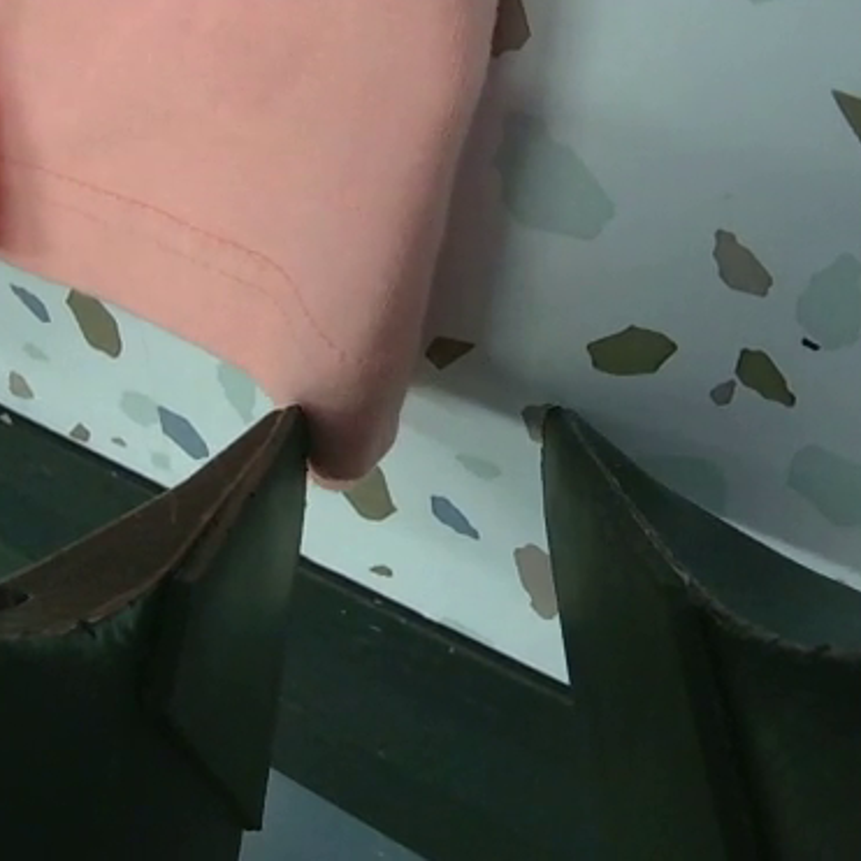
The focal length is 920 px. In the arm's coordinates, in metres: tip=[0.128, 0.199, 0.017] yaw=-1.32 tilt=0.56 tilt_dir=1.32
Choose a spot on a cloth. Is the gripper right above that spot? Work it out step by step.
Cloth: at (138, 15)
Spot straight below the gripper: (455, 388)
Offset right in the image ≈ -0.050 m
Offset up in the image ≈ 0.059 m
Image right, in the arm's axes = (cos(yaw), sin(yaw)) = (cos(-1.32), sin(-1.32)) = (0.248, -0.969)
Image up, in the arm's axes = (-sin(yaw), cos(yaw)) = (0.969, 0.248)
Move = offset right × image right + offset up × image up = -0.050 × (0.248, -0.969) + 0.059 × (0.969, 0.248) = (0.045, 0.063) m
New position = tip + move = (0.128, 0.199) + (0.045, 0.063) = (0.173, 0.262) m
Distance to move = √(0.045² + 0.063²) = 0.077 m
Lined up (within 0.02 m)? 0.077 ≥ 0.02, so no
